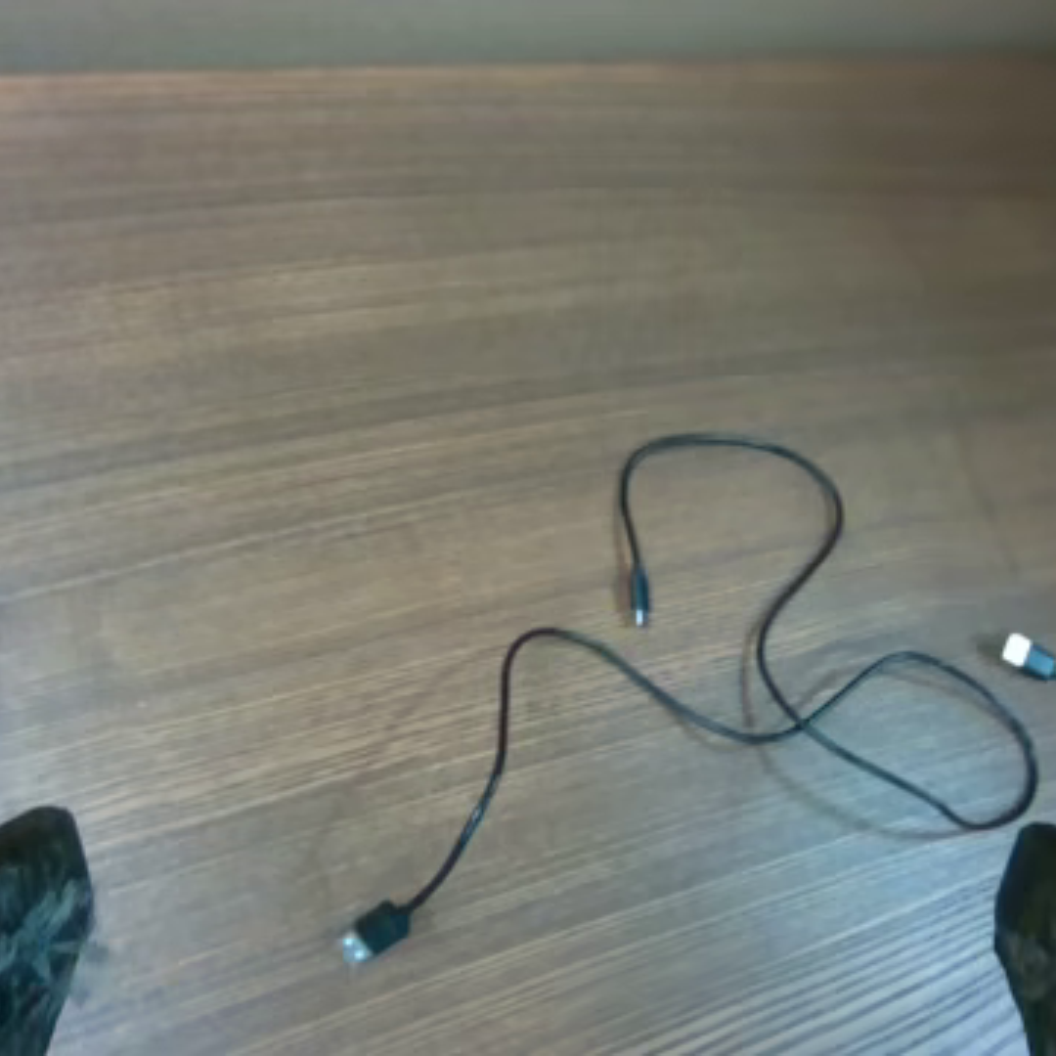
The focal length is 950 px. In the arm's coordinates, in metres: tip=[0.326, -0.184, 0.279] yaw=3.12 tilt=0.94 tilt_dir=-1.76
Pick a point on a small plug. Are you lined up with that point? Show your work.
Small plug: pixel (382, 928)
Spot straight below the gripper: (368, 969)
Gap right in the picture: about 0.004 m
Gap up in the picture: about 0.014 m
Picture right, in the arm's axes = (cos(yaw), sin(yaw)) = (cos(3.12), sin(3.12)) = (-1.000, 0.022)
Picture up, in the arm's axes = (-sin(yaw), cos(yaw)) = (-0.022, -1.000)
Move = gap right * picture right + gap up * picture up = 0.004 * (-1.000, 0.022) + 0.014 * (-0.022, -1.000) = (-0.004, -0.014) m
New position = tip + move = (0.326, -0.184) + (-0.004, -0.014) = (0.322, -0.198) m
Length of the move = sqrt((-0.004)^2 + (-0.014)^2) = 0.015 m
Lined up (within 0.02 m)? 0.015 < 0.02, so yes
